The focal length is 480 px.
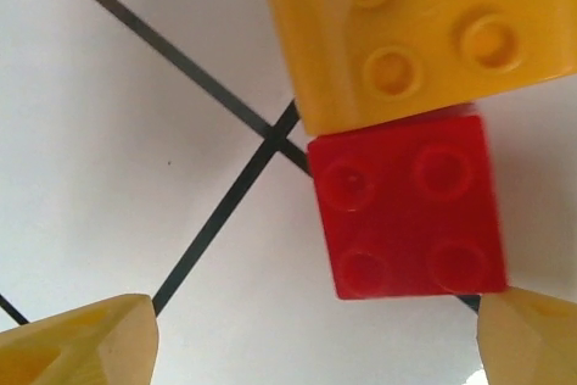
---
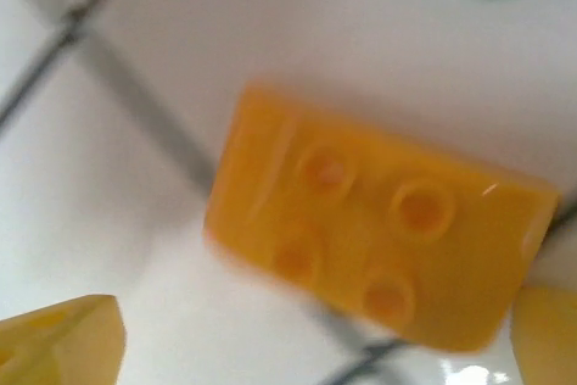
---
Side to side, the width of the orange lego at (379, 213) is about 3.4cm.
